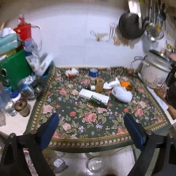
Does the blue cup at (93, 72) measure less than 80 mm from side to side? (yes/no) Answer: yes
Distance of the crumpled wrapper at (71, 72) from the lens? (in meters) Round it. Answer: roughly 0.58 m
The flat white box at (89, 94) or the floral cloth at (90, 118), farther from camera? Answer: the flat white box
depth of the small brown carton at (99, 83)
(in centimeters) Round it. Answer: roughly 46 cm
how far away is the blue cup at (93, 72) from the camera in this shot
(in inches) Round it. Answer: roughly 24 in
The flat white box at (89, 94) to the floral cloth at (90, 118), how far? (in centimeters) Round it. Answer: roughly 14 cm
